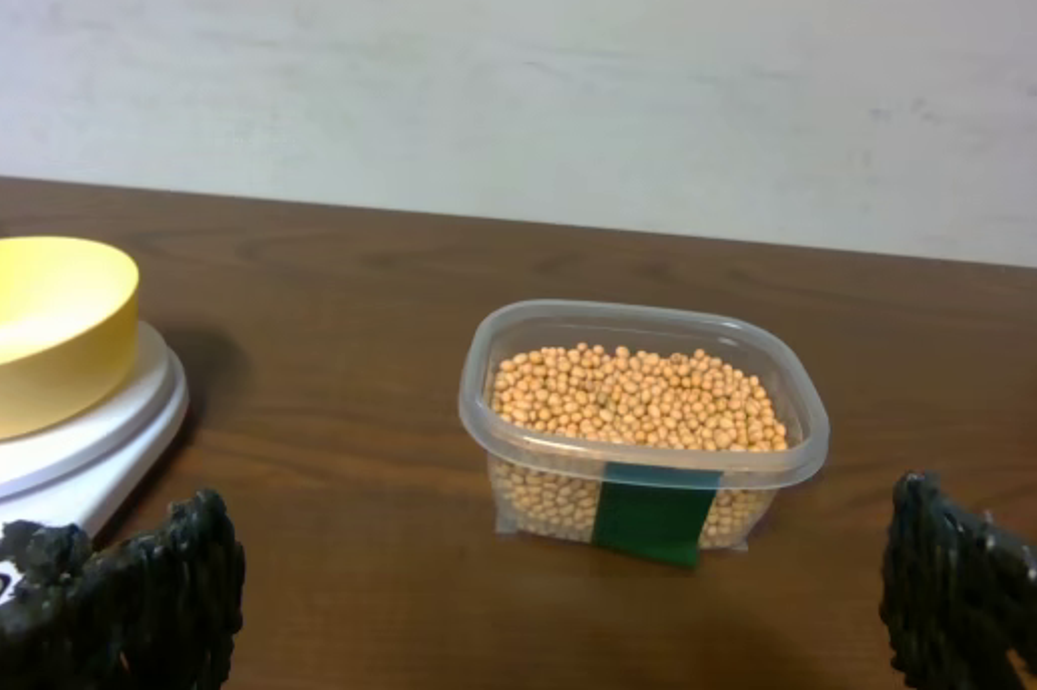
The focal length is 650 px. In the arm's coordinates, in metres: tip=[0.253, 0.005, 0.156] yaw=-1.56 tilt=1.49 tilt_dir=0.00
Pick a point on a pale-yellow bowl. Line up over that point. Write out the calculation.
Pale-yellow bowl: at (23, 299)
Where the gripper would land: below the image
Gap right in the image ≈ -0.260 m
Gap up in the image ≈ 0.222 m
Image right, in the arm's axes = (cos(yaw), sin(yaw)) = (cos(-1.56), sin(-1.56)) = (0.011, -1.000)
Image up, in the arm's axes = (-sin(yaw), cos(yaw)) = (1.000, 0.011)
Move = gap right × image right + gap up × image up = -0.260 × (0.011, -1.000) + 0.222 × (1.000, 0.011) = (0.219, 0.262) m
New position = tip + move = (0.253, 0.005) + (0.219, 0.262) = (0.472, 0.267) m
Distance to move = √(0.219² + 0.262²) = 0.341 m
Already lined up (within 0.02 m)? 0.341 ≥ 0.02, so no
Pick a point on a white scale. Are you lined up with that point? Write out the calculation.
White scale: at (59, 476)
Where the gripper would land: below the image
Gap right in the image ≈ -0.199 m
Gap up in the image ≈ 0.140 m
Image right, in the arm's axes = (cos(yaw), sin(yaw)) = (cos(-1.56), sin(-1.56)) = (0.011, -1.000)
Image up, in the arm's axes = (-sin(yaw), cos(yaw)) = (1.000, 0.011)
Move = gap right × image right + gap up × image up = -0.199 × (0.011, -1.000) + 0.140 × (1.000, 0.011) = (0.138, 0.201) m
New position = tip + move = (0.253, 0.005) + (0.138, 0.201) = (0.391, 0.206) m
Distance to move = √(0.138² + 0.201²) = 0.244 m
Lined up (within 0.02 m)? 0.244 ≥ 0.02, so no
